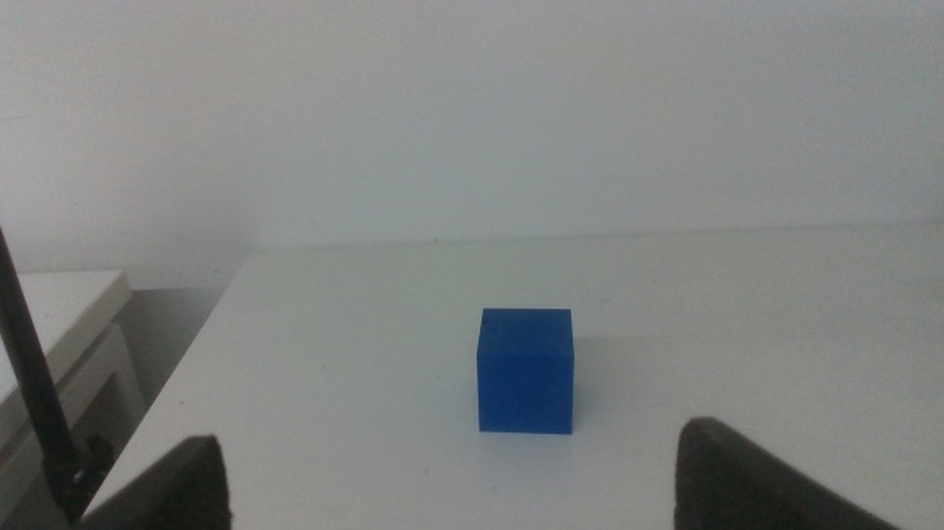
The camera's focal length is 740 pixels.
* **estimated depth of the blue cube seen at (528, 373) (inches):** 15
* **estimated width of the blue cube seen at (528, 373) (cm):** 5
